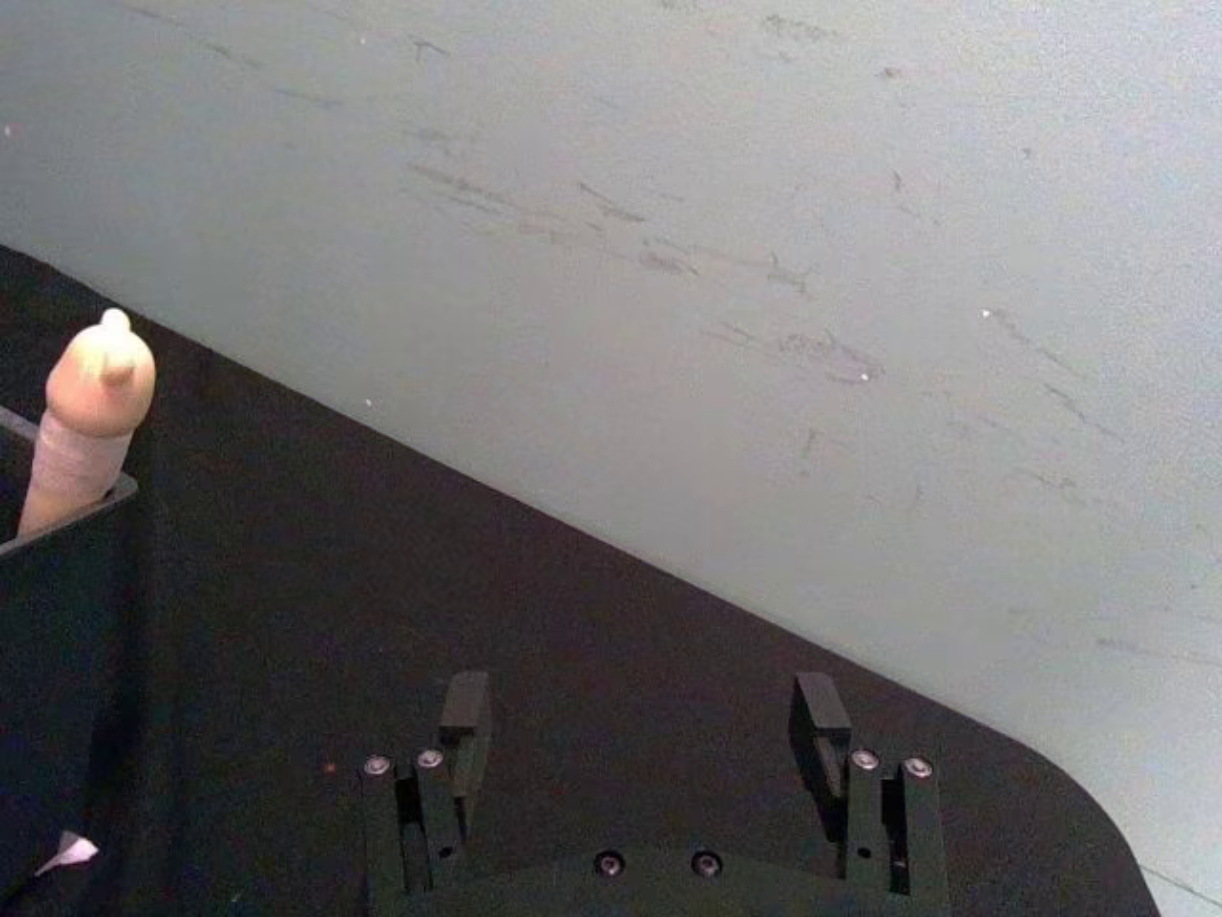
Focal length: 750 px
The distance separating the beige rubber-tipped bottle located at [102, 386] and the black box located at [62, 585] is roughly 1.9 inches.
